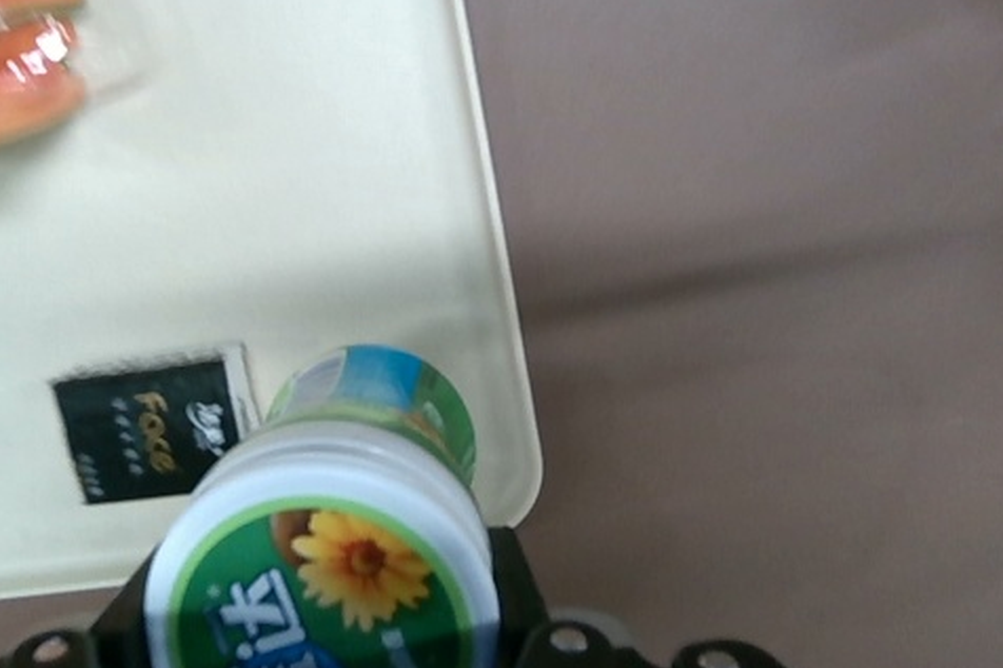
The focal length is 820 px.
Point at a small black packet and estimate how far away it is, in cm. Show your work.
Location: (150, 424)
Edge pixels: (69, 443), (249, 412)
Apparent span = sqrt((249 - 69)^2 + (443 - 412)^2) = 183 px
True span ≈ 7.5 cm
Depth = focal length * true span / apparent span = 820 * 7.5 / 183 = 33.6 cm
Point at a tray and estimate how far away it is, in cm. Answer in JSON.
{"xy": [283, 194], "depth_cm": 32.0}
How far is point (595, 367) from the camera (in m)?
0.322
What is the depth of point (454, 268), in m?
0.318
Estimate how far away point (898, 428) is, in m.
0.313
